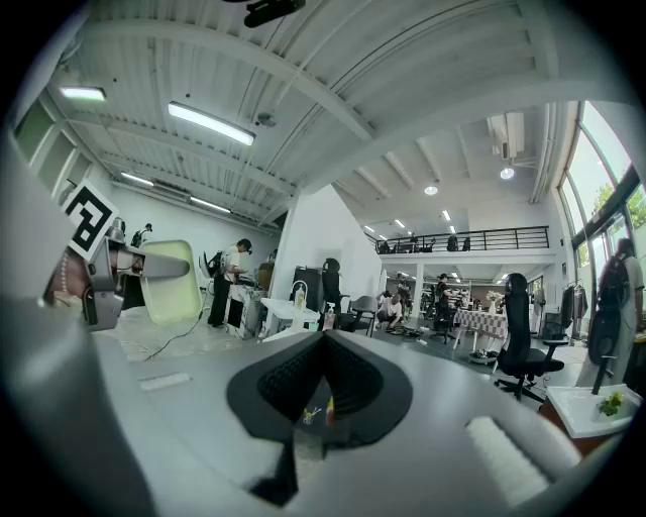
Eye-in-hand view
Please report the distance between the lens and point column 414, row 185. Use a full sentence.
The scene depth at point column 414, row 185 is 20.4 ft.
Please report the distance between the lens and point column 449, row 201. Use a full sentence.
The scene depth at point column 449, row 201 is 16.7 ft.
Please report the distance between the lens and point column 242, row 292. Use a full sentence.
The scene depth at point column 242, row 292 is 6.9 ft.
